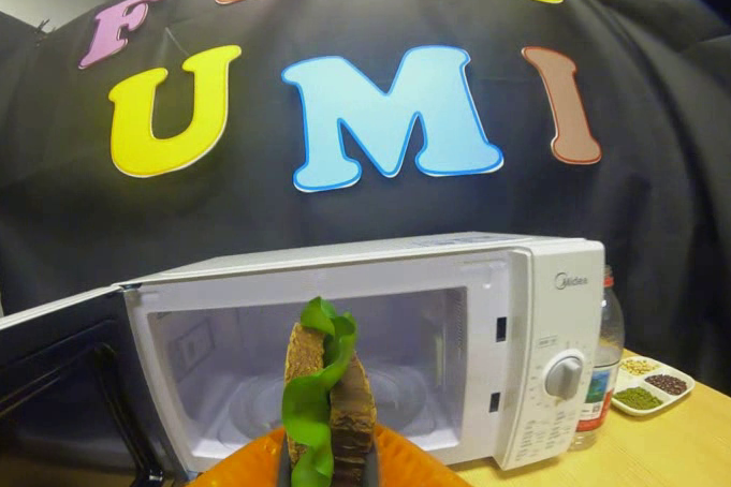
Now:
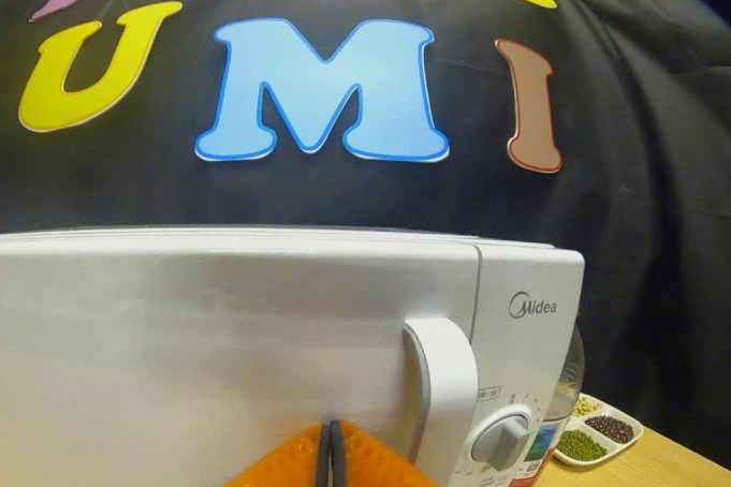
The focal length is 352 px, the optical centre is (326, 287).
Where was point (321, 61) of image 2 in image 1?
[382, 94]
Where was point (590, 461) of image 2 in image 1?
[648, 410]
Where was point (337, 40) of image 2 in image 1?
[390, 72]
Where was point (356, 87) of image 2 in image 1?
[418, 114]
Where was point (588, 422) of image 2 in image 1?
[647, 379]
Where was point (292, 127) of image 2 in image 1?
[372, 156]
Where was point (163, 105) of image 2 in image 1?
[255, 146]
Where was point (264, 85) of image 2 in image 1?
[340, 121]
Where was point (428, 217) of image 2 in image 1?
[497, 218]
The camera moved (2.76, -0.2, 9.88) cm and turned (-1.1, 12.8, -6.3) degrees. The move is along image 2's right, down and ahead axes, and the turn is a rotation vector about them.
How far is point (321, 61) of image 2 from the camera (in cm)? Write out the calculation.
Same point in image 1: (382, 94)
Lens distortion: too large to triangulate
Depth ≈ 39.9 cm
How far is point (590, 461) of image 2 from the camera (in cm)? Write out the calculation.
Same point in image 1: (648, 410)
Lens distortion: too large to triangulate
Depth ≈ 23.2 cm
